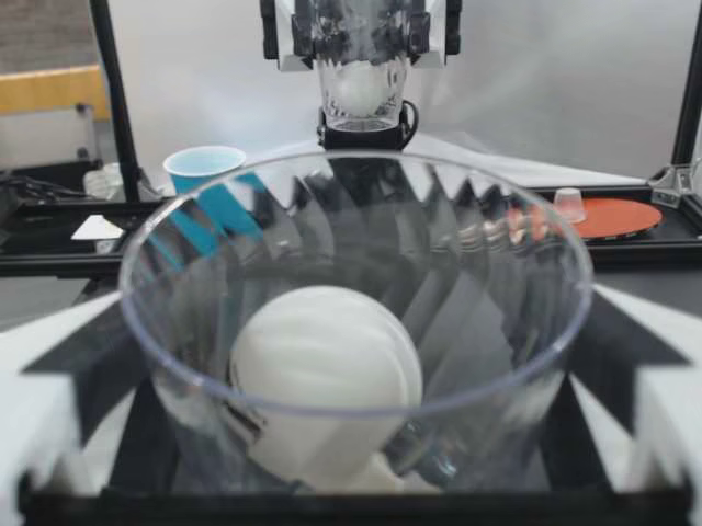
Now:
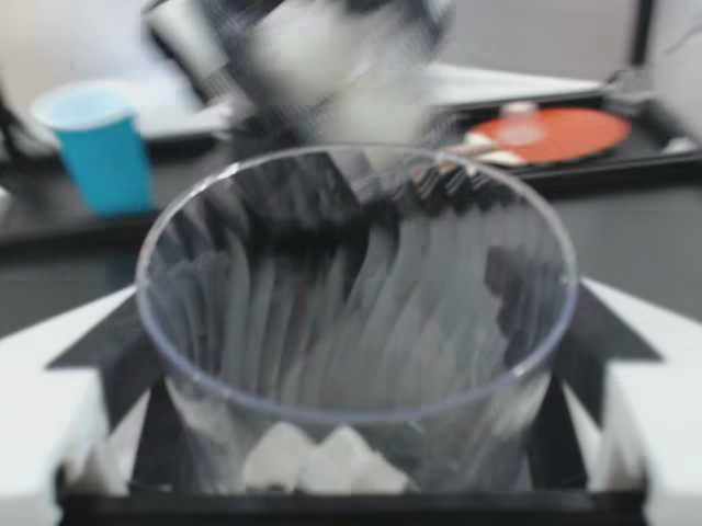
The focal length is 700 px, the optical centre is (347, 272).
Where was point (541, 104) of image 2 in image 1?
[585, 192]
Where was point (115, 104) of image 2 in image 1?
[223, 161]
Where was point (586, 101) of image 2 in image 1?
[630, 192]
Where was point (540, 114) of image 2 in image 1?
[582, 199]
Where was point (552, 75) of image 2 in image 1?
[603, 170]
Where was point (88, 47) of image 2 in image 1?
[201, 119]
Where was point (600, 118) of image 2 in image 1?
[641, 207]
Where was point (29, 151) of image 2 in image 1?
[144, 198]
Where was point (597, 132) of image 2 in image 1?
[637, 217]
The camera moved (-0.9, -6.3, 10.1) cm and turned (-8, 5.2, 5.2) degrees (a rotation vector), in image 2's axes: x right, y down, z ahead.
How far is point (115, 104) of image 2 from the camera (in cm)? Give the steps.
Match in image 1: (223, 161)
Lens distortion: small
Without the rotation = (223, 161) rotated by (8, -5.2, -5.2) degrees = (136, 70)
Parallax in y = 70 − 104 = -34 px
Pixels from centre = 70 − 272 = -202 px
Depth = (focal length × move down − pixels from centre × move ahead) ÷ parallax = (700 × (-6.3) − (-202) × 10.1) ÷ (-34) = (-4410 − (-2040.2)) ÷ (-34) = -2369.8 ÷ (-34) = 69.7 cm
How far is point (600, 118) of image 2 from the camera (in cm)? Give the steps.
Match in image 1: (641, 207)
Lens distortion: small
Without the rotation = (641, 207) rotated by (8, -5.2, -5.2) degrees = (564, 87)
Parallax in x = 564 − 600 = -36 px
Pixels from centre = 564 − 347 = 217 px
Depth = (focal length × move right − pixels from centre × move ahead) ÷ parallax = (700 × (-0.9) − 217 × 10.1) ÷ (-36) = (-630 − 2191.7) ÷ (-36) = -2821.7 ÷ (-36) = 78.4 cm
